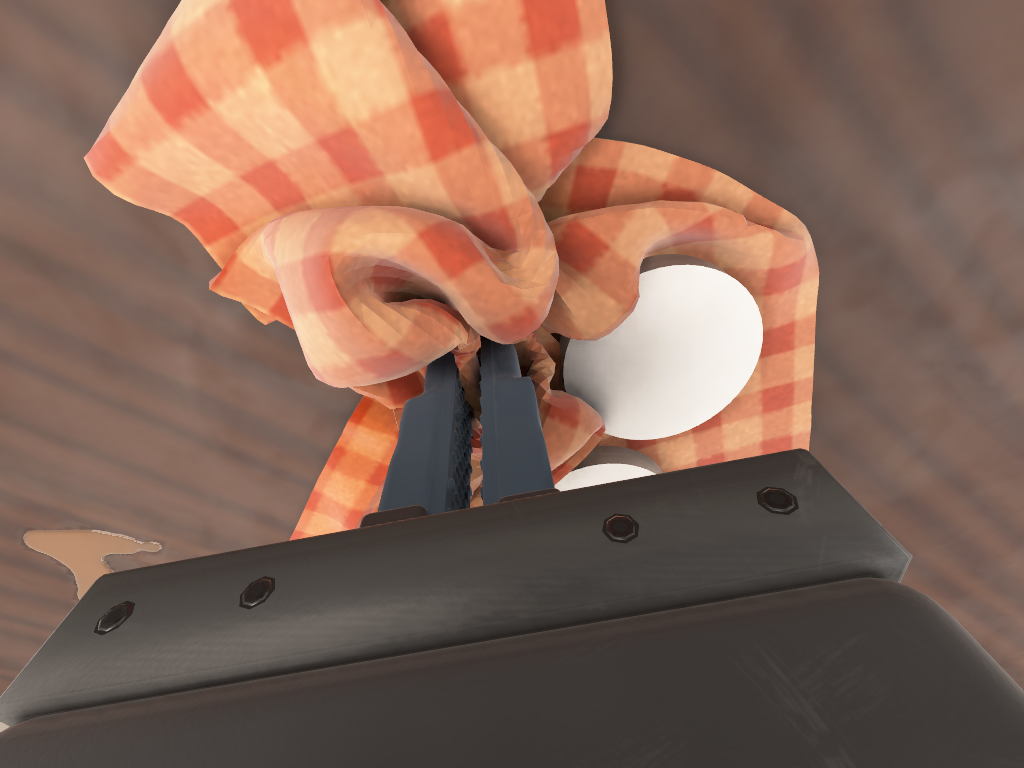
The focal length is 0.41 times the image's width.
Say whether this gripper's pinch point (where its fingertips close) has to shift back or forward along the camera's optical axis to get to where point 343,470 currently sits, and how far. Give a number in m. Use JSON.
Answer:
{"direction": "forward", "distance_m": 0.026}

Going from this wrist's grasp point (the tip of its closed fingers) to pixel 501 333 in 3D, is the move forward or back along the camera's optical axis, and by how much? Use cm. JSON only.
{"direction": "back", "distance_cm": 4.0}

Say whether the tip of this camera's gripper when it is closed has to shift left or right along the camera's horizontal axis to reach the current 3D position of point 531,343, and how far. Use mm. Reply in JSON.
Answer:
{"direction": "right", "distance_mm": 19}

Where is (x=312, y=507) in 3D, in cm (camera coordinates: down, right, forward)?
(5.4, -8.7, 19.1)

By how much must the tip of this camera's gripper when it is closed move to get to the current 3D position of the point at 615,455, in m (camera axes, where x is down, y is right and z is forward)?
(0.035, 0.054, 0.026)

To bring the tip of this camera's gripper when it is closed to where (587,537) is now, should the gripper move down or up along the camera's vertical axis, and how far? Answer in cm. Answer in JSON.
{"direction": "down", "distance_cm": 2.6}

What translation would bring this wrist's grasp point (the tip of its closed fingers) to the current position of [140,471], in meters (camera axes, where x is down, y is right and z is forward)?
(0.041, -0.137, 0.025)

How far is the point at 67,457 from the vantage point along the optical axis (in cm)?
17.1

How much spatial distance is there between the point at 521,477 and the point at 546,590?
0.035 m

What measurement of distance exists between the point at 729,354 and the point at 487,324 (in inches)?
3.43

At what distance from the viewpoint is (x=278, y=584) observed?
0.200 ft

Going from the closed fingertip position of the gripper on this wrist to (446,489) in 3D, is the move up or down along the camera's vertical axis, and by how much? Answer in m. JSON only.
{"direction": "down", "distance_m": 0.028}

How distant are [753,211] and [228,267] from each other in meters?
0.158

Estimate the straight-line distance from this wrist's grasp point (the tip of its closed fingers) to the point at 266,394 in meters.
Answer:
0.079

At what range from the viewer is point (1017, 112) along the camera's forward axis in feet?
0.419

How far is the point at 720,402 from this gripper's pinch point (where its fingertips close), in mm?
90

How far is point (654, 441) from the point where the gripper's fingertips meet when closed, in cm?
8.4

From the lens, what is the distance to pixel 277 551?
0.217ft

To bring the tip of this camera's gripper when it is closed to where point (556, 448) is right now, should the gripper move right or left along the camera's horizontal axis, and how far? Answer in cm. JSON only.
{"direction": "right", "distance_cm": 2.6}

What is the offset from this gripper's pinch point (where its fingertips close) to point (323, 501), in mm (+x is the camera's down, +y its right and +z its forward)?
(56, -69, 36)
